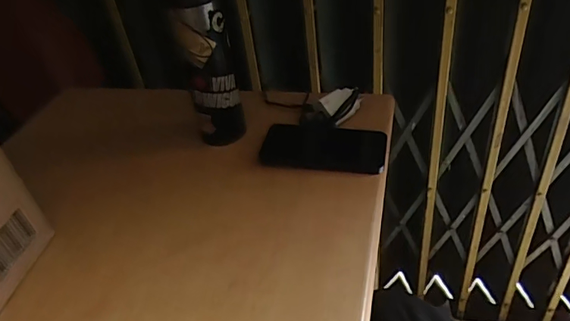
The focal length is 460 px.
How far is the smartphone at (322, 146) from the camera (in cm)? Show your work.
Opposite edges: (262, 144), (386, 153)
True size across the view ≈ 16.0 cm
Size in the image = √((386 - 262)² + (153 - 144)²) = 124 px
Depth = focal length · true size / size in the image = 460 · 16.0 / 124 = 59.4 cm
